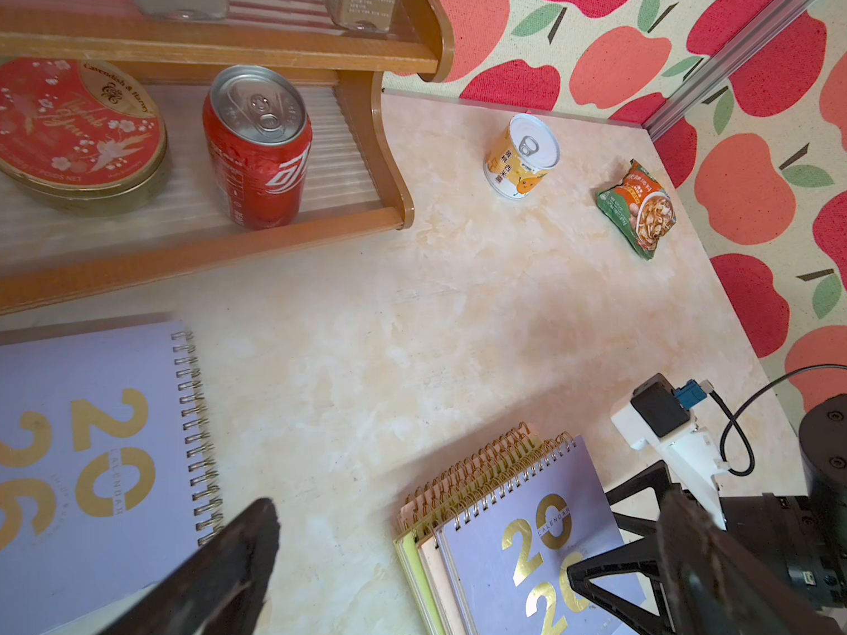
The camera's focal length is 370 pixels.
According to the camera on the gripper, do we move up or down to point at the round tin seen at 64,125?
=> up
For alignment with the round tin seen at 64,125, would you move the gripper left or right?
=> left
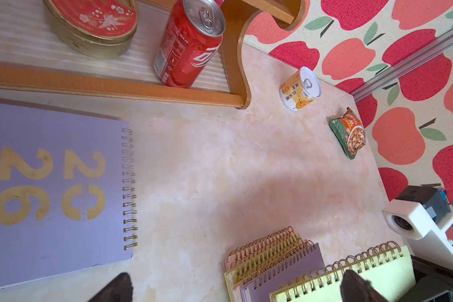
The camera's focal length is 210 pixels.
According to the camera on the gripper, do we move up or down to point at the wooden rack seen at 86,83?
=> up
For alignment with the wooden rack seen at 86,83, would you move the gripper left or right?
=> left
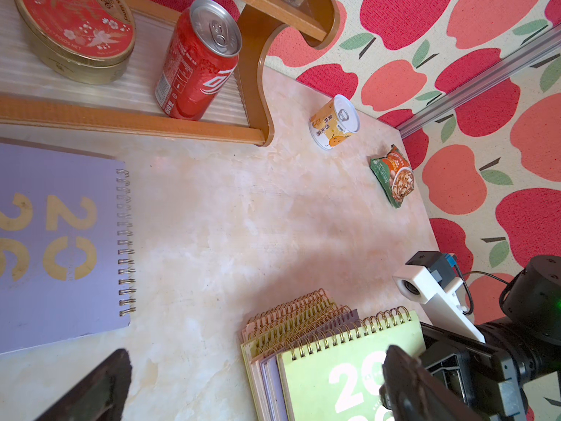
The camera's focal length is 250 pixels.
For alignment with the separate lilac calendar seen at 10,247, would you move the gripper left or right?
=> left
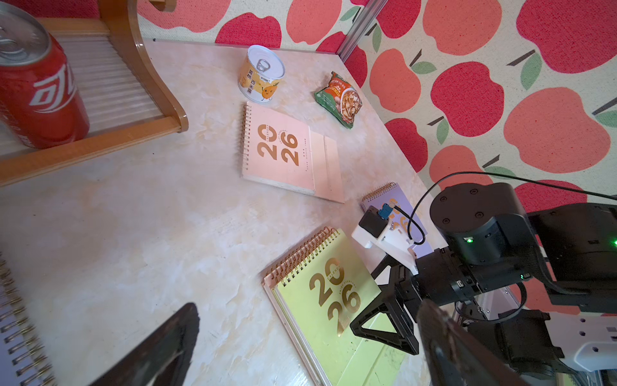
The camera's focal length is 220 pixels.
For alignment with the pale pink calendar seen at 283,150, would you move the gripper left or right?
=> left
